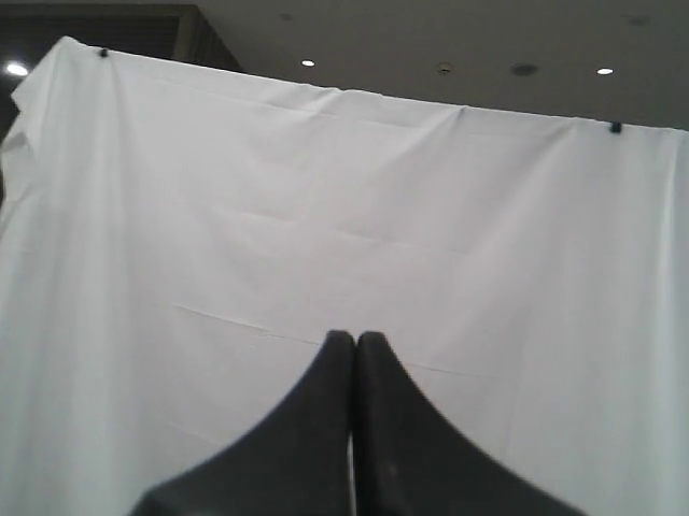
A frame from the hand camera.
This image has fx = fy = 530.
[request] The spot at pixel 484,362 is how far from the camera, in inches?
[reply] From where the picture was taken, the spot at pixel 484,362 is about 42.1 in away.
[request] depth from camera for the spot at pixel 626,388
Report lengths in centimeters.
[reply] In camera coordinates, the spot at pixel 626,388 has a depth of 101.9 cm.
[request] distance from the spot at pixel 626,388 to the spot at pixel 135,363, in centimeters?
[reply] The direct distance between the spot at pixel 626,388 and the spot at pixel 135,363 works out to 101.3 cm.
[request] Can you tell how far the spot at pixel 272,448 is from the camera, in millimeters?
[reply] From where the picture was taken, the spot at pixel 272,448 is about 69 mm away.
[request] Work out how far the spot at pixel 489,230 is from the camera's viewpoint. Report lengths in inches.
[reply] The distance between the lens and the spot at pixel 489,230 is 44.1 in.
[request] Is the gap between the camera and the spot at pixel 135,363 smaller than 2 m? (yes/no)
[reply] Yes
